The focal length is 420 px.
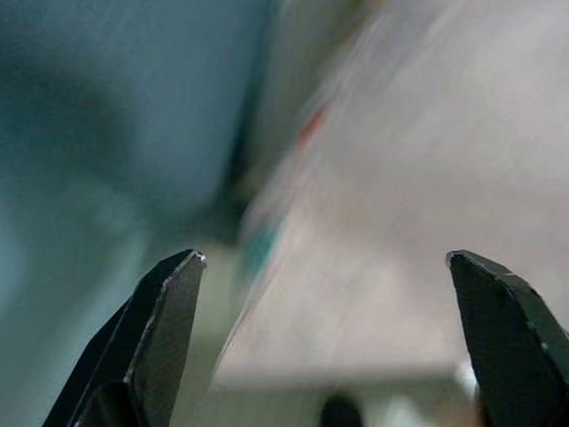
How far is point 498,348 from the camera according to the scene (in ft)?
0.286

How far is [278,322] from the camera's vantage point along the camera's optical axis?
0.720ft

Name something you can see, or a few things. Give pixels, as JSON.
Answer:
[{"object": "headboard", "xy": [98, 87]}]

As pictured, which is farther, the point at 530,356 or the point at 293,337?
the point at 293,337

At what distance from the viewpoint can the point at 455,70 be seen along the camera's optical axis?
0.170 meters

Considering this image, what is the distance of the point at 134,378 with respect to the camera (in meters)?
0.069

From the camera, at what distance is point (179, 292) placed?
95 mm

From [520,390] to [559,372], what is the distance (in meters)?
0.013

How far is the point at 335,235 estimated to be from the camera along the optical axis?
0.716ft

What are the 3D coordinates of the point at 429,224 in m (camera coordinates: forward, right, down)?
(0.196, 0.068, 0.005)

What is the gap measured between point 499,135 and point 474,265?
9.0cm

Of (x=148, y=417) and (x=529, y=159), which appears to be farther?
(x=529, y=159)

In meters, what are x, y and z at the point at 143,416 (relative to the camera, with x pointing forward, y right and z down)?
(0.075, -0.024, 0.035)

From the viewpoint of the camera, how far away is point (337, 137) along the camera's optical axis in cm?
20.2

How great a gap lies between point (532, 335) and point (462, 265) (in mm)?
34

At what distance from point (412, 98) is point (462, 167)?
3.7 cm

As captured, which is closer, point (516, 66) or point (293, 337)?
point (516, 66)

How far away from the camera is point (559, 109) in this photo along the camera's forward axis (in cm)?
15.6
